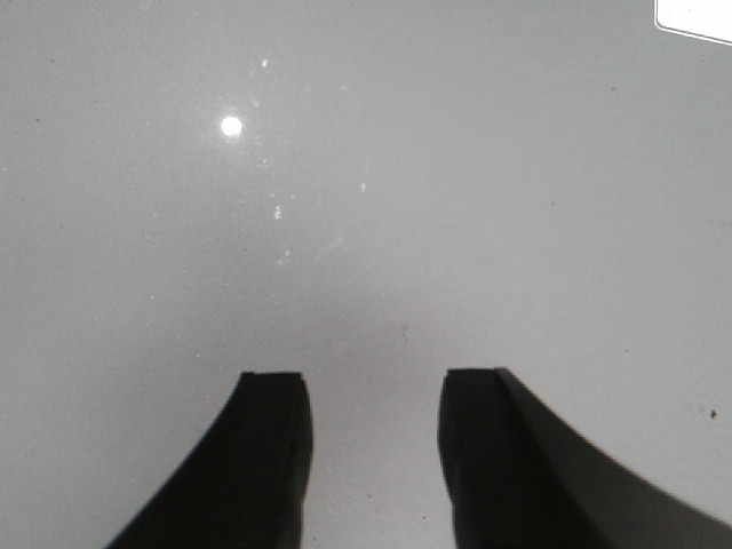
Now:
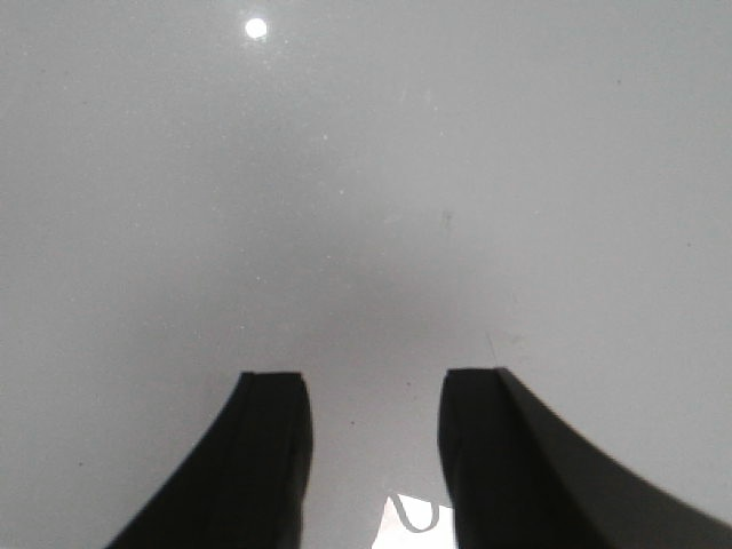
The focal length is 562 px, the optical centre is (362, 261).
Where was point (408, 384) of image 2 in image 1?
[370, 497]
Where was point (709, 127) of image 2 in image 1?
[636, 242]
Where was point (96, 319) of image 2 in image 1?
[61, 439]
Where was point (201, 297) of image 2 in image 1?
[167, 414]
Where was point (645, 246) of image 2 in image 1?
[586, 353]
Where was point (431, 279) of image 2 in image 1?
[390, 389]
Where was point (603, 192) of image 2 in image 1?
[545, 303]
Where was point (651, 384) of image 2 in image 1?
hidden
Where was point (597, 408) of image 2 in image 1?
hidden
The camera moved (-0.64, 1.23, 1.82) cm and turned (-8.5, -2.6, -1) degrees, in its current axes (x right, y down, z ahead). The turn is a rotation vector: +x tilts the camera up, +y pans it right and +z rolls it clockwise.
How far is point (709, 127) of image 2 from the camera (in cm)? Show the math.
Same point in image 1: (636, 242)
Lens distortion: small
Corrected for the turn = (636, 242) rotated by (8.5, 2.6, 1) degrees = (674, 161)
Shift in x = 674 - 709 = -35 px
Pixels from centre = 674 - 362 = 312 px
Depth = (focal length × move right - pixels from centre × move ahead) / shift = (562 × (-0.64) - 312 × 1.82) / (-35) = (-359.68 - 567.84) / (-35) = -927.52 / (-35) = 26.5 cm
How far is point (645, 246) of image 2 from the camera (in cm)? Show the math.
Same point in image 1: (586, 353)
Lens distortion: small
Corrected for the turn = (586, 353) rotated by (8.5, 2.6, 1) degrees = (612, 274)
Shift in x = 612 - 645 = -33 px
Pixels from centre = 612 - 362 = 250 px
Depth = (focal length × move right - pixels from centre × move ahead) / shift = (562 × (-0.64) - 250 × 1.82) / (-33) = (-359.68 - 455) / (-33) = -814.68 / (-33) = 24.7 cm
